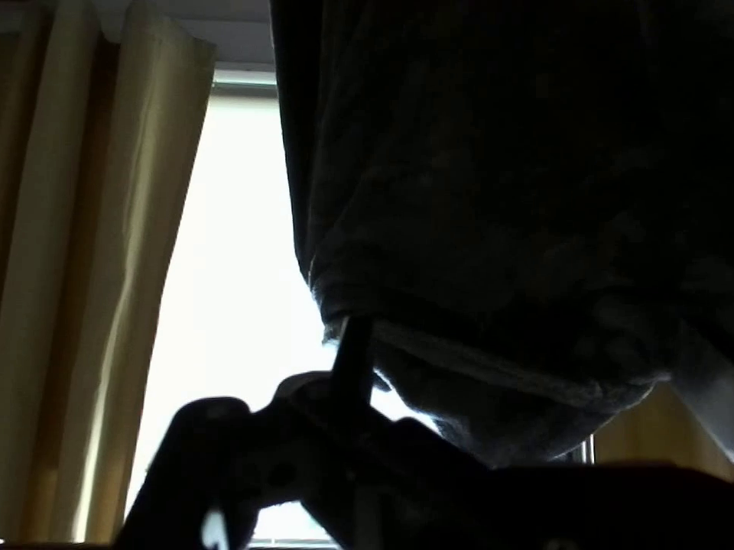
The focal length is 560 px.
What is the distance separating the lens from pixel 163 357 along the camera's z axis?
128.8cm

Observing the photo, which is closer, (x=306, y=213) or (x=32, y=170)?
(x=306, y=213)

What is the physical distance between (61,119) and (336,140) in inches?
38.65

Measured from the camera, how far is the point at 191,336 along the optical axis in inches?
51.20

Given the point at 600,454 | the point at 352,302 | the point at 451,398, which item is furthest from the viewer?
the point at 600,454

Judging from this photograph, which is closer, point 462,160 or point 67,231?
point 462,160

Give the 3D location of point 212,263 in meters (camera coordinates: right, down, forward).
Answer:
(-0.353, -0.026, 1.327)

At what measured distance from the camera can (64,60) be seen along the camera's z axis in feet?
3.930

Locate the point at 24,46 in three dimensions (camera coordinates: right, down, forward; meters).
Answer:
(-0.718, -0.483, 1.255)

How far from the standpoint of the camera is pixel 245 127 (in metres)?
1.396

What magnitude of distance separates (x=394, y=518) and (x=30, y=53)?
145.0 centimetres

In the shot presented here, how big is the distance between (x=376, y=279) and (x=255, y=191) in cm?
107.3

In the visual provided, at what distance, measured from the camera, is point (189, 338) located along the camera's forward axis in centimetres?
130.0

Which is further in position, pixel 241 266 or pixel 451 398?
pixel 241 266

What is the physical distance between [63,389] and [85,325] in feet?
0.424

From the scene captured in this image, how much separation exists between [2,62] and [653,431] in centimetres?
159.4

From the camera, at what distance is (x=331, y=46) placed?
1.437 feet

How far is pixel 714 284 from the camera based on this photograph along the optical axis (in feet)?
0.690

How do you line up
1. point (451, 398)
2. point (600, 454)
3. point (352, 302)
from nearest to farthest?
point (451, 398) < point (352, 302) < point (600, 454)

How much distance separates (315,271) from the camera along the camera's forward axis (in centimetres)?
41.4

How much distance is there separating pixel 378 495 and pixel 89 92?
1.387 meters

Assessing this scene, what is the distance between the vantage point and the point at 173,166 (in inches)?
49.05

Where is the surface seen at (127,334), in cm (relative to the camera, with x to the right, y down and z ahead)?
(-45.9, 11.4, 112.8)
